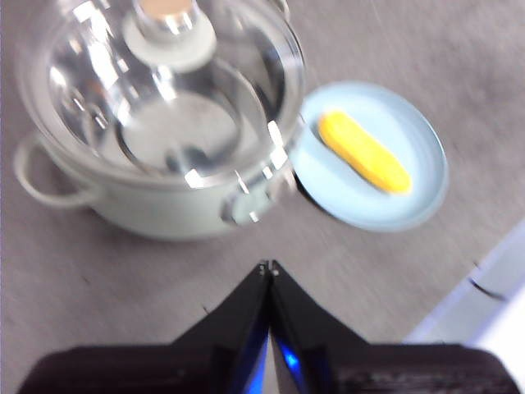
the corn width: 0.045 m
point-to-point distance the bench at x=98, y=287–the plate at x=410, y=205: 0.364 m
the plate z-depth: 0.456 m
camera range to the steamer: 0.297 m
